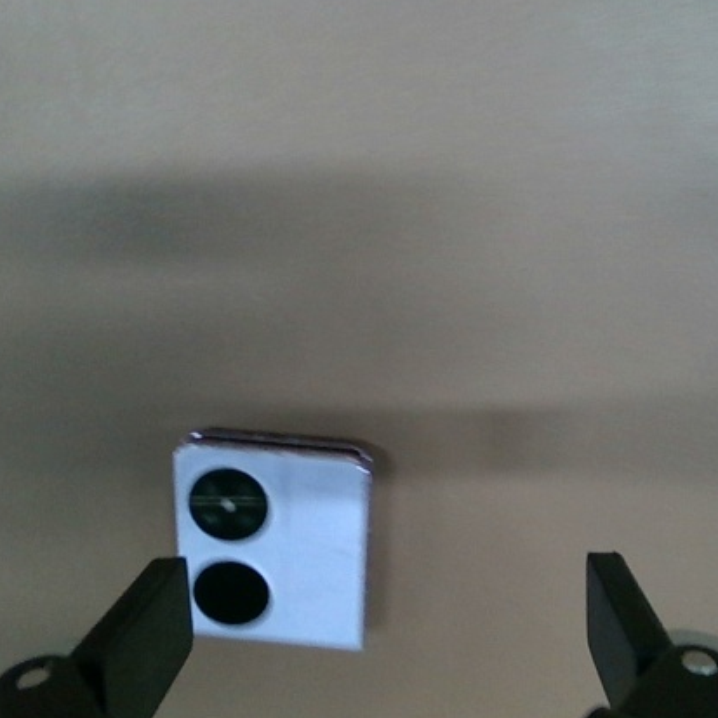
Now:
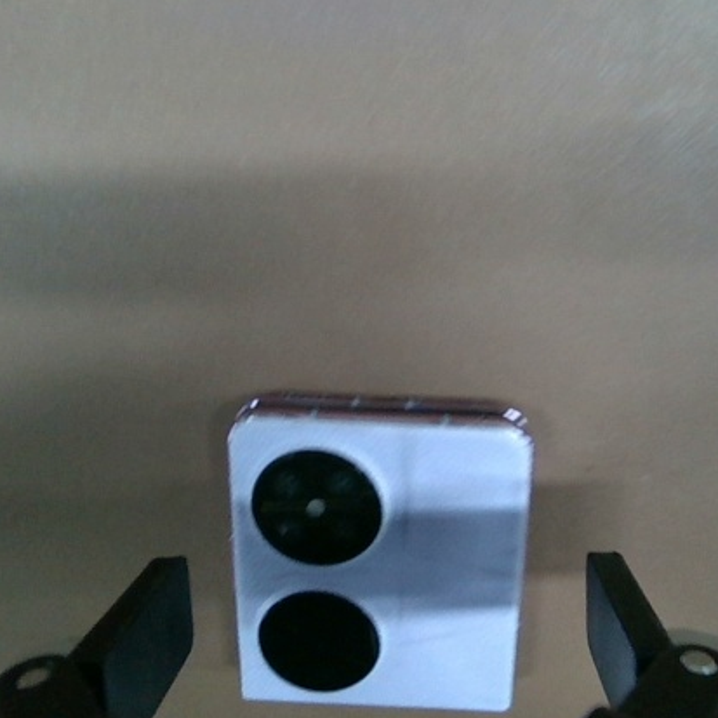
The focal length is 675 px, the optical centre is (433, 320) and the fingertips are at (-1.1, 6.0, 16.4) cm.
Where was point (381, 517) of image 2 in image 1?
[269, 514]
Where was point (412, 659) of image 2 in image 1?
[292, 608]
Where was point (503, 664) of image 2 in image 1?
[351, 614]
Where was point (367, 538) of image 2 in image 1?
[260, 526]
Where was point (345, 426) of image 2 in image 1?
[249, 454]
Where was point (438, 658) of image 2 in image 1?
[309, 608]
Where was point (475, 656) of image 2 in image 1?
[333, 607]
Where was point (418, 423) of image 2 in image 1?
[297, 454]
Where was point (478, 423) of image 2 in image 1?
[335, 457]
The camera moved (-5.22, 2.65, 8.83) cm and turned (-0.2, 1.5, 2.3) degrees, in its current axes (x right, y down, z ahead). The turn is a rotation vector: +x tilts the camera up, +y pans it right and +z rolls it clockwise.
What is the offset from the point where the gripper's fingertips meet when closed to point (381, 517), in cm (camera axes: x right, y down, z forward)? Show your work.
Match in image 1: (269, 514)
Lens distortion: small
Without the rotation = (269, 514) rotated by (0.2, -1.5, -2.3) degrees = (258, 520)
Shift in x = 258 - 381 = -123 px
Pixels from centre = 258 - 433 = -175 px
Depth = (focal length * move right - pixels from centre * move ahead) / shift = (675 * (-5.22) - (-175) * 8.83) / (-123) = (-3523.5 - (-1545.25)) / (-123) = -1978.25 / (-123) = 16.1 cm
Right of the camera = (x - centre x) * depth / focal length = (381 - 433) * 16.1 / 675 = -1.2 cm
Down from the camera = (y - centre y) * depth / focal length = (517 - 320) * 16.1 / 675 = 4.7 cm
From the fingertips = (right, down, depth) - fingertips = (-1.2, 4.7, 16.1) - (-1.1, 6.0, 16.4) = (-0.1, -1.3, -0.3) cm
Is that point where the fingertips would close? maybe
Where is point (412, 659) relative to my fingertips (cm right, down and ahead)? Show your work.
Match in image 1: (292, 608)
Lens distortion: small
Without the rotation = (292, 608) rotated by (0.2, -1.5, -2.3) degrees = (285, 613)
Shift in x = 285 - 412 = -127 px
Pixels from centre = 285 - 433 = -148 px
Depth = (focal length * move right - pixels from centre * move ahead) / shift = (675 * (-5.22) - (-148) * 8.83) / (-127) = (-3523.5 - (-1306.84)) / (-127) = -2216.66 / (-127) = 17.5 cm
Right of the camera = (x - centre x) * depth / focal length = (412 - 433) * 17.5 / 675 = -0.5 cm
Down from the camera = (y - centre y) * depth / focal length = (659 - 320) * 17.5 / 675 = 8.8 cm
From the fingertips = (right, down, depth) - fingertips = (-0.5, 8.8, 17.5) - (-1.1, 6.0, 16.4) = (0.6, 2.8, 1.1) cm
Is that point where the fingertips would close? no
